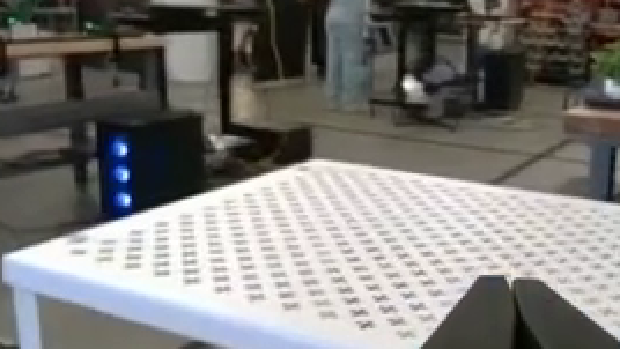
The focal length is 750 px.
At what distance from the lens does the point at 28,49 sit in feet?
11.170

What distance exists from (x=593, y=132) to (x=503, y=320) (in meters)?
1.734

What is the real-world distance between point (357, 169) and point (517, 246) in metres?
0.170

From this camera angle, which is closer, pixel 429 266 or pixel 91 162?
pixel 429 266

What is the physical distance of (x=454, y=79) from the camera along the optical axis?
4.948m

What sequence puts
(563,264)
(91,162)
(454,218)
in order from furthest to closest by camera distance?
(91,162) → (454,218) → (563,264)

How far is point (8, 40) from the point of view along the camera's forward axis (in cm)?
337.5

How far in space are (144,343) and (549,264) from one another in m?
2.257

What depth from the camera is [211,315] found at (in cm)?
27.7

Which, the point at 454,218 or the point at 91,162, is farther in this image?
the point at 91,162

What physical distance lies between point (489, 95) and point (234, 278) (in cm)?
491.1

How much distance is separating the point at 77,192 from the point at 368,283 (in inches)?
155.41

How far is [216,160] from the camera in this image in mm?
4165

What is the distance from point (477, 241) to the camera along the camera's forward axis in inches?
13.58

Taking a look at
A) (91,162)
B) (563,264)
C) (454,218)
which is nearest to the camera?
(563,264)

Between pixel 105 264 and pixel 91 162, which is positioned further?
pixel 91 162

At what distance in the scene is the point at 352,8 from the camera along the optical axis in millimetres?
4994

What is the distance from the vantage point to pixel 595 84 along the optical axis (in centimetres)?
185.6

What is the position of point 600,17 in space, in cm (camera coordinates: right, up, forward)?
(199.5, 109.1, 492.5)

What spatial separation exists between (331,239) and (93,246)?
0.103 meters

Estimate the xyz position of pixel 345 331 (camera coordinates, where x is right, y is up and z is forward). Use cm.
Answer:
(1.3, -5.4, 25.7)

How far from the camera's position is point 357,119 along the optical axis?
503.4cm

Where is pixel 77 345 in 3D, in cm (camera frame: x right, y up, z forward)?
(-69.3, -52.5, 244.6)
